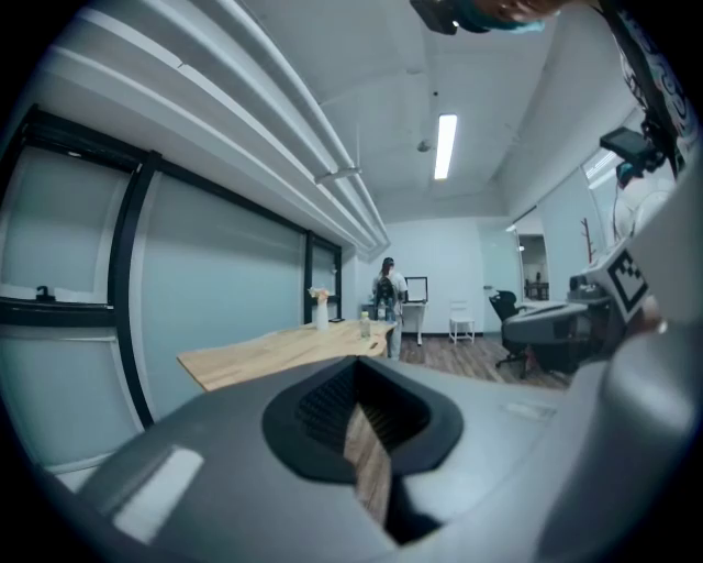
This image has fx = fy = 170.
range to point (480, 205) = 3.19 meters.
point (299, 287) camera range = 1.99 meters.
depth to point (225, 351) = 0.68 meters.
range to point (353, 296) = 2.86 meters.
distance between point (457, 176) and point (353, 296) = 3.49 meters.
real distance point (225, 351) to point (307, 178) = 1.48 meters.
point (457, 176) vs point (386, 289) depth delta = 0.70 meters.
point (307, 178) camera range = 1.37 meters.
